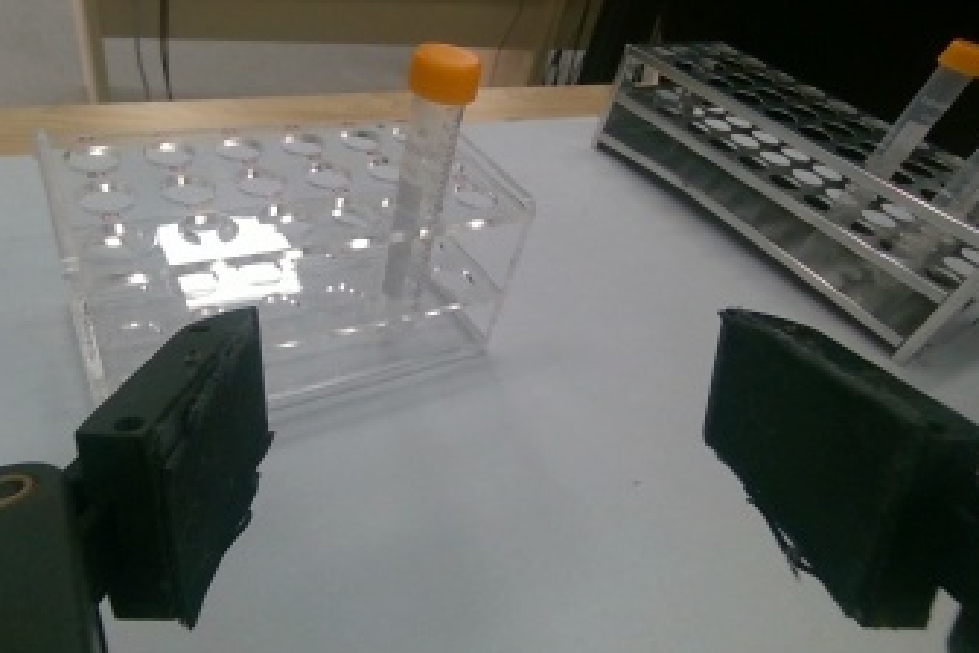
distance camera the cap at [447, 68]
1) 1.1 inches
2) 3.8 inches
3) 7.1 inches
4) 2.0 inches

3)

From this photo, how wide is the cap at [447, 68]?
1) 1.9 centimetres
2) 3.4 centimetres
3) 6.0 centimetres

1)

